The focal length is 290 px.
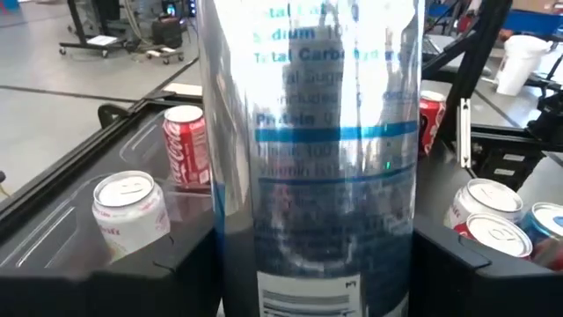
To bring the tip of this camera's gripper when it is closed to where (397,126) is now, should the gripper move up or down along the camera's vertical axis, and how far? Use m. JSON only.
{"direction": "up", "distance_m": 0.027}

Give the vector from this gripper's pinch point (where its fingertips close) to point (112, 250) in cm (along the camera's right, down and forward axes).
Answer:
(-19.3, 7.6, 19.0)

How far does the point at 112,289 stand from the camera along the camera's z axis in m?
0.04

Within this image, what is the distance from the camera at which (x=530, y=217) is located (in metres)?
0.29

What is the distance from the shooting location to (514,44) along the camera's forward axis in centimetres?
321.5

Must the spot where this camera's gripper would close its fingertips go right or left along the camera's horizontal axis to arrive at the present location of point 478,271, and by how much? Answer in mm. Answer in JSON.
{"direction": "right", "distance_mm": 30}

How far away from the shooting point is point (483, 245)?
0.226ft

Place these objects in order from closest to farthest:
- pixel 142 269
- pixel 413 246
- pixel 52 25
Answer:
1. pixel 142 269
2. pixel 413 246
3. pixel 52 25

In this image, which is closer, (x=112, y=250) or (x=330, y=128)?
(x=330, y=128)

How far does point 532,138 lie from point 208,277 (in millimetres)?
898

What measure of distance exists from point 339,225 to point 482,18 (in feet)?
2.35

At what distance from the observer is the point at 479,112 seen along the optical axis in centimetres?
292.0

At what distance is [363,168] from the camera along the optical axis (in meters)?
0.07

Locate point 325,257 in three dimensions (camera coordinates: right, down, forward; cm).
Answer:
(0.9, 2.2, 6.4)

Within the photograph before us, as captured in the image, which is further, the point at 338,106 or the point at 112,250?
the point at 112,250

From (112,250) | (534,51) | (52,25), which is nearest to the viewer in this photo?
(112,250)

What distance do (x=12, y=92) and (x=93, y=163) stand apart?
3089 mm

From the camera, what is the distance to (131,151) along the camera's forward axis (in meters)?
0.40

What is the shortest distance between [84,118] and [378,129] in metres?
2.90

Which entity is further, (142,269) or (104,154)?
(104,154)

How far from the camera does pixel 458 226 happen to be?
0.956ft

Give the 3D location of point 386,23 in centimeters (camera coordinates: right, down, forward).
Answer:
(2.2, -3.0, 6.1)

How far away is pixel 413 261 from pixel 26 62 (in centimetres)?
444.8

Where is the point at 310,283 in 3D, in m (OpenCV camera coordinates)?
(0.006, 0.027, 0.064)

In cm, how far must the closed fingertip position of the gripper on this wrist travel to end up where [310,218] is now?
4.7

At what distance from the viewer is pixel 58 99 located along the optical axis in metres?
2.60
